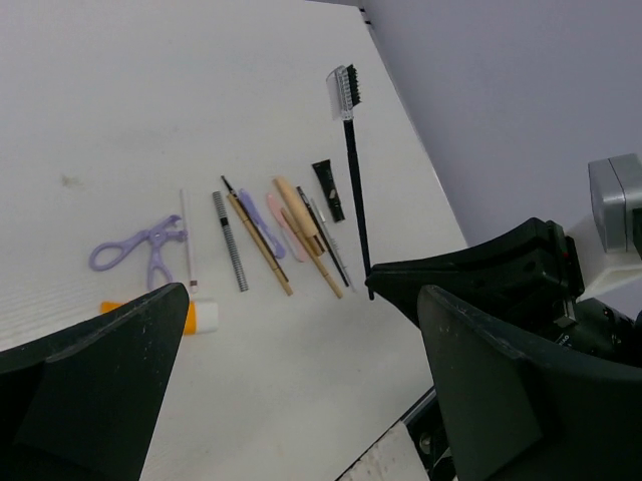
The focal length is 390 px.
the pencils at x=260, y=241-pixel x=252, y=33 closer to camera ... The pencils at x=260, y=241.
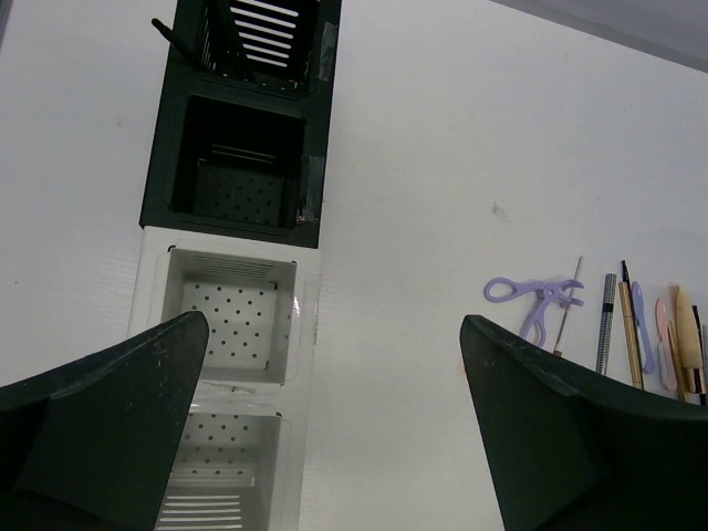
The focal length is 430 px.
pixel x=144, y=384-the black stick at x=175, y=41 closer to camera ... Pixel x=144, y=384.
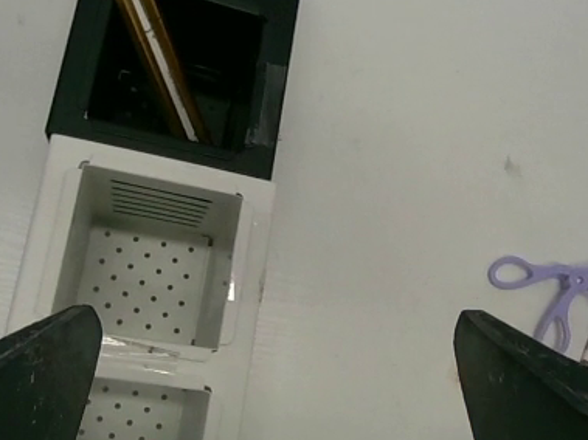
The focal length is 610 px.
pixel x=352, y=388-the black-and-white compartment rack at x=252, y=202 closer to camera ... The black-and-white compartment rack at x=252, y=202.
